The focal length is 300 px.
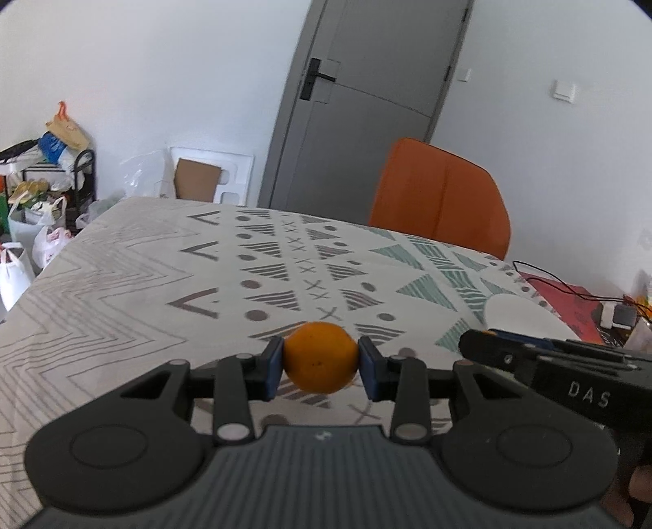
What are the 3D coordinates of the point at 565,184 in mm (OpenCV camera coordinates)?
(851, -308, 779)

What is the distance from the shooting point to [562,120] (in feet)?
2.463

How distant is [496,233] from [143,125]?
164.3 centimetres

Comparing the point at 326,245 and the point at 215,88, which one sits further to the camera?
the point at 215,88

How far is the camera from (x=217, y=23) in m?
1.039

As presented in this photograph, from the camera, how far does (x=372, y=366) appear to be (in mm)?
109

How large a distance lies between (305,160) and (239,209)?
124.1cm

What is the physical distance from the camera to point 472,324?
0.317 meters

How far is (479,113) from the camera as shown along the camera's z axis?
1.197m

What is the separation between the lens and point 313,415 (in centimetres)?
17.9

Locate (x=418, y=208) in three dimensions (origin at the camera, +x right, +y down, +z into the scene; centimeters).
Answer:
(24.2, -16.1, 73.2)

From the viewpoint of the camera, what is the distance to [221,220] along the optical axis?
1.207 feet

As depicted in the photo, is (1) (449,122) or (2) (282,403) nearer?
(2) (282,403)

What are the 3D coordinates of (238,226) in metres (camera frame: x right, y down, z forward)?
(-0.104, -0.057, 0.364)

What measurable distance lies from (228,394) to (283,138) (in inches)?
61.66

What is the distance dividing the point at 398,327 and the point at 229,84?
147.9 centimetres

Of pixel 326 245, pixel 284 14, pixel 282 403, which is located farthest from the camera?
pixel 284 14

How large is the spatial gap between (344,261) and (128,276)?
23.6 cm

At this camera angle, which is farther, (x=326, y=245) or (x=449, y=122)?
(x=449, y=122)

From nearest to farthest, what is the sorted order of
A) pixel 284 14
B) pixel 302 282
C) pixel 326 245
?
pixel 302 282 < pixel 326 245 < pixel 284 14

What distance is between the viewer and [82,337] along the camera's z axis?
162 mm

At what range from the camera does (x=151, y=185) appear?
4.042ft

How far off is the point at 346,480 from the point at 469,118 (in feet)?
5.440
